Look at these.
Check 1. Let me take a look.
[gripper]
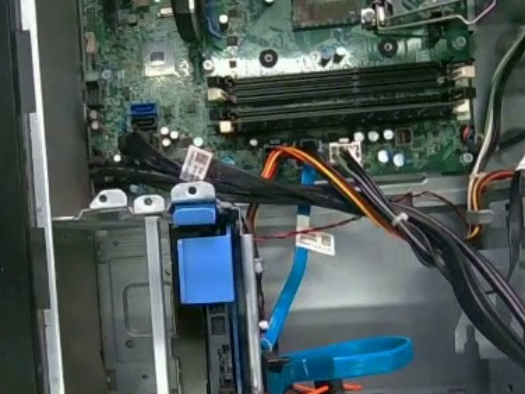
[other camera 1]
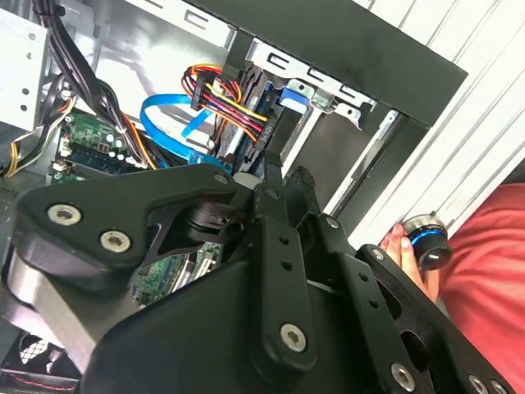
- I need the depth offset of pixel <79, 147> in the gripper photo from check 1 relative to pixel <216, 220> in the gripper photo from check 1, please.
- 102 mm
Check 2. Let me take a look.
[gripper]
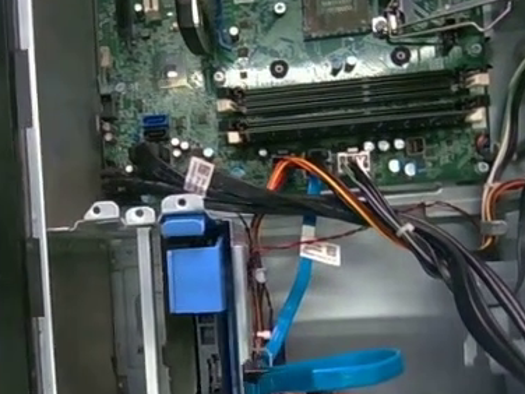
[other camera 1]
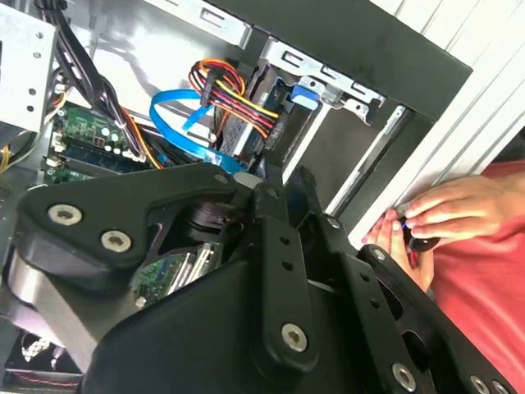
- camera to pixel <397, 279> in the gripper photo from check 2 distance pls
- 375 mm
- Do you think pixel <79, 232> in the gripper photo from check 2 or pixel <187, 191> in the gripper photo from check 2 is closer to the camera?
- Pixel <79, 232> in the gripper photo from check 2
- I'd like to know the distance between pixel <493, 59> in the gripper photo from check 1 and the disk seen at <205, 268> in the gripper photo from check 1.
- 262 mm
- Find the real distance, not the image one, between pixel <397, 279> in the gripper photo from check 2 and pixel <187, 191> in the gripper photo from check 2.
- 159 mm
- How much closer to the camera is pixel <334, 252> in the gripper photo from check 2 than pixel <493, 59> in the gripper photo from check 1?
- 64 mm
